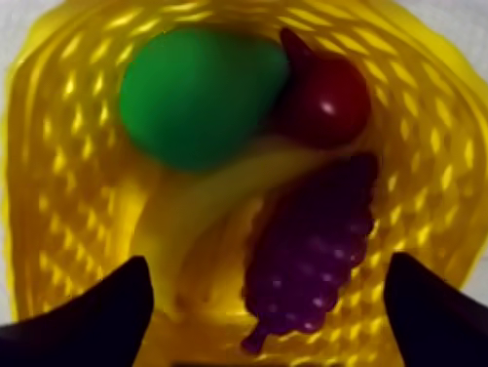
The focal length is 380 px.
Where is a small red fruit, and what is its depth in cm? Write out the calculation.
Pixel: (321, 115)
Endpoints: (319, 148), (327, 52)
Span in pixels = √((327 − 319)² + (148 − 52)²) = 96 px
True span ≈ 4.6 cm
Depth = focal length × true span / span in pixels = 380 × 4.6 / 96 = 18.2 cm
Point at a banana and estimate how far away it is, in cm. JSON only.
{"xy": [178, 216], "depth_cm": 18.8}
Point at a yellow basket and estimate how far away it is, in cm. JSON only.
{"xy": [83, 182], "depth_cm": 14.7}
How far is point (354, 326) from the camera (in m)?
0.205
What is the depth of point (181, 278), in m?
0.206
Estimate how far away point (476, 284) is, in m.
0.282
